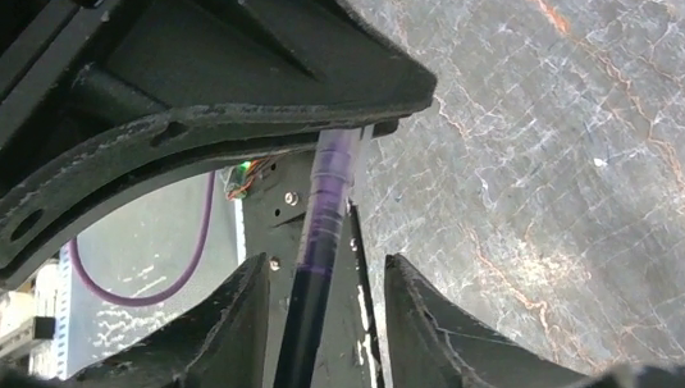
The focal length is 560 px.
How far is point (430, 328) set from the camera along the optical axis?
0.092 meters

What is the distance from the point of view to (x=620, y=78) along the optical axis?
28.9cm

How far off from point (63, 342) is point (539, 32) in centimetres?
63.6

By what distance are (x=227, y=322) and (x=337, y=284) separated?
29.8 cm

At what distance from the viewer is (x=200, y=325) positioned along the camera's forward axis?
3.70 inches

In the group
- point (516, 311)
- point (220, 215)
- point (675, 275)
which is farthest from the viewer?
point (220, 215)

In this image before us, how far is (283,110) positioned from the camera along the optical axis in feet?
0.439

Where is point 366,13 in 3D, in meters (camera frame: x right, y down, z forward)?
(0.019, -0.139, 0.431)

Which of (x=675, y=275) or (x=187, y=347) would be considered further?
(x=675, y=275)

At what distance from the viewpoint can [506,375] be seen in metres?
0.071

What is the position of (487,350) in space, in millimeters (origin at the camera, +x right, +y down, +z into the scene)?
(22, 24, 83)

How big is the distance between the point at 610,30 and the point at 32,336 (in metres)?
0.709

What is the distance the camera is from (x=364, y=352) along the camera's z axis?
14.24 inches

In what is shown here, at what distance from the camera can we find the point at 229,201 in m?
0.496

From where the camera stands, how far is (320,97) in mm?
141

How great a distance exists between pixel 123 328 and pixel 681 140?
1.740ft

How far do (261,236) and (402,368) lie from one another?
0.358 m

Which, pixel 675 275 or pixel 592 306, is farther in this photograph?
pixel 592 306

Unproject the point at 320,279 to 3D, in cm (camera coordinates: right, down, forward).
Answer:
(-0.4, 1.7, 11.2)

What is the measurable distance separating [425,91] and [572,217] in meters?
0.168

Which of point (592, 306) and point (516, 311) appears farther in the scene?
point (516, 311)

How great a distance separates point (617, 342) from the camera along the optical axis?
26.3 cm

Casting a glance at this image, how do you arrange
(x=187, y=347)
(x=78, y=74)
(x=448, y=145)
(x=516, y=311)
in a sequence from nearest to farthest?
(x=187, y=347) → (x=78, y=74) → (x=516, y=311) → (x=448, y=145)
